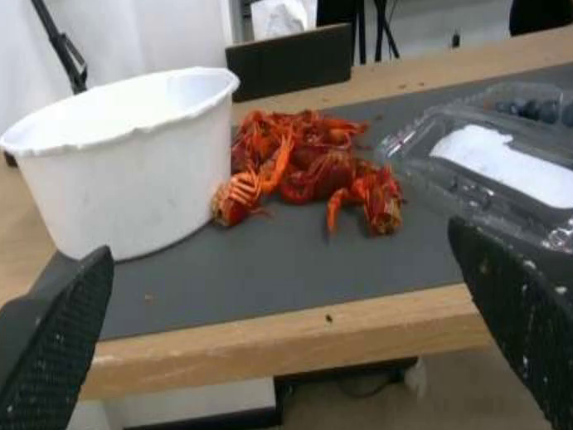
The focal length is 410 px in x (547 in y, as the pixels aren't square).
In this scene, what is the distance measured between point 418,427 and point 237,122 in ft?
2.798

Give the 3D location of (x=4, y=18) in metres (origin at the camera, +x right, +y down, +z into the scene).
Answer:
(-0.570, -0.299, 0.748)

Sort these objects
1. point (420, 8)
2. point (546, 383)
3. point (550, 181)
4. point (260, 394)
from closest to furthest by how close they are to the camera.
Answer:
point (546, 383) → point (550, 181) → point (260, 394) → point (420, 8)

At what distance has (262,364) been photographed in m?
0.262

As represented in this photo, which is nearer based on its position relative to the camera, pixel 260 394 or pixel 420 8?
pixel 260 394

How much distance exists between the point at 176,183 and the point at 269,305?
11.8cm

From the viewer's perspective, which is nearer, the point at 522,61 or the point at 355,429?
the point at 522,61

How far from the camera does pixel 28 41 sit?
2.518 feet

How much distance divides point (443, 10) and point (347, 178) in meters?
2.765

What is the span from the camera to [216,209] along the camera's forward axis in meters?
0.368

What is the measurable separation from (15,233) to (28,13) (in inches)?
19.95

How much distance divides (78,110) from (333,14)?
2.197m

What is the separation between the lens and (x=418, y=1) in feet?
8.925

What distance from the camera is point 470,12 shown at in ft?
9.157

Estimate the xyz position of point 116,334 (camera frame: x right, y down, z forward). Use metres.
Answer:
(-0.121, 0.064, 0.274)

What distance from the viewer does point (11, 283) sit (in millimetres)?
342

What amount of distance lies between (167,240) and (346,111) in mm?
346

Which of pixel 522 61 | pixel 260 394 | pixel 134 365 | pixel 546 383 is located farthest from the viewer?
pixel 260 394

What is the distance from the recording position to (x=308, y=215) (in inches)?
14.68

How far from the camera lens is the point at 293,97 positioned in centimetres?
73.2

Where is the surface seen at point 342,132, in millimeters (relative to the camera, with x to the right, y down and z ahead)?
(64, -74, 486)

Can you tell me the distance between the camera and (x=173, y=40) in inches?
30.55

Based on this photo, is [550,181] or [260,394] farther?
[260,394]
